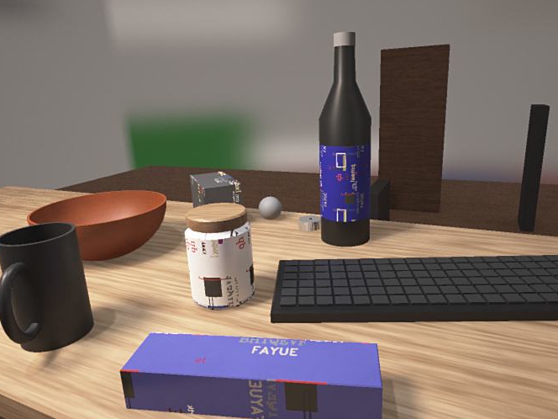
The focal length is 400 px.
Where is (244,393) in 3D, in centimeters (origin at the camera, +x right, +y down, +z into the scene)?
(-2.4, 13.0, 28.5)

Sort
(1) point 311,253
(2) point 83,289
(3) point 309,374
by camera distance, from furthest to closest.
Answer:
(1) point 311,253, (2) point 83,289, (3) point 309,374

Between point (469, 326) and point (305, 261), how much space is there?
202mm

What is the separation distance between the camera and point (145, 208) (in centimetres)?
68.9

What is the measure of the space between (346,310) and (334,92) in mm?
305

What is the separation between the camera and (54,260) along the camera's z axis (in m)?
0.368

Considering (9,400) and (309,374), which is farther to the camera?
(9,400)

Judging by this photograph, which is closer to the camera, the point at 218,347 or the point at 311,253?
the point at 218,347

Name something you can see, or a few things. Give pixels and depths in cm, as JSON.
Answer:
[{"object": "jar", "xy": [219, 256], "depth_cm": 41.4}, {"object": "gear", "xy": [309, 223], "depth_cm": 66.2}, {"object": "bowl", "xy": [103, 209], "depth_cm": 69.2}, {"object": "ball", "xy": [270, 208], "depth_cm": 71.0}]

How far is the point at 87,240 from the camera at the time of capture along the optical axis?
1.733 feet

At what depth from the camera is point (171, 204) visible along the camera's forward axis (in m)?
0.877

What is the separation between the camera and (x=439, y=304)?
39.8 cm

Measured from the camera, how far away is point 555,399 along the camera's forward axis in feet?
0.960

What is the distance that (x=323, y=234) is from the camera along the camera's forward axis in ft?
2.016

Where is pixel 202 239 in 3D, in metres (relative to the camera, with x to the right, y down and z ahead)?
(-0.079, 0.031, 0.410)

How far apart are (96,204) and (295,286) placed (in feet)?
1.383

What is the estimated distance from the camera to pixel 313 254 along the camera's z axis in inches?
22.51

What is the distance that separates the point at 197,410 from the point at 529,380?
257 mm
